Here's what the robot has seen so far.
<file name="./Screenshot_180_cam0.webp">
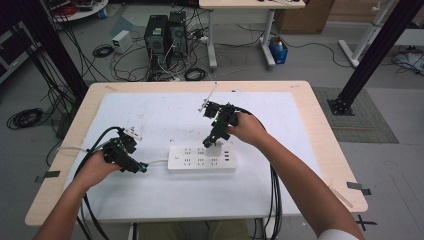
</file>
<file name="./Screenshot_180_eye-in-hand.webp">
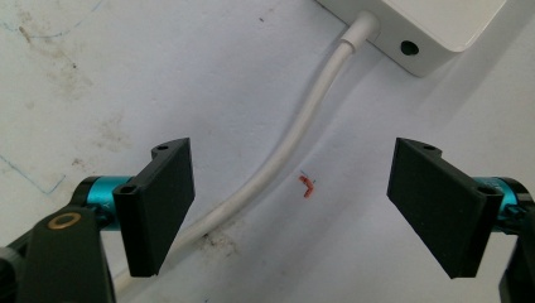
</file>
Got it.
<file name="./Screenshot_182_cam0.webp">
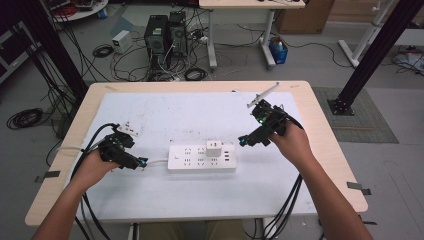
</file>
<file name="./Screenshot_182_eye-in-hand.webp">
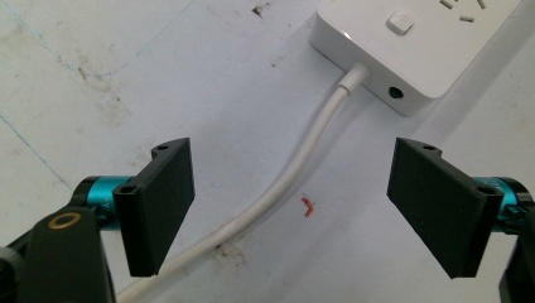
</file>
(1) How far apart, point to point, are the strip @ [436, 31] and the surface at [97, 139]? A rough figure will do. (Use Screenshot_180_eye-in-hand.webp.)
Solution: 0.17 meters
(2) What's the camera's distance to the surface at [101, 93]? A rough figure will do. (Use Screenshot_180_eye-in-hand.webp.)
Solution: 0.15 meters
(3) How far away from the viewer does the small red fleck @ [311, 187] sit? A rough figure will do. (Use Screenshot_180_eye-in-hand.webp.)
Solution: 0.14 meters
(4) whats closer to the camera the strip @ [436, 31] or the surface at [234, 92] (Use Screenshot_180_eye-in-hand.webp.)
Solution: the strip @ [436, 31]
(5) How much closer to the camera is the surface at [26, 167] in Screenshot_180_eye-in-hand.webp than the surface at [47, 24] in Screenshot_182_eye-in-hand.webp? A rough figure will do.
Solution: 0.05 meters
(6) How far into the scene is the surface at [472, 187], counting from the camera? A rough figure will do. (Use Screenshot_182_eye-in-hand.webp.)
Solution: 0.07 meters
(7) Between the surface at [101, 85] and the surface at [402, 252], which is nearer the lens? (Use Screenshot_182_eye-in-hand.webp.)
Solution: the surface at [402, 252]
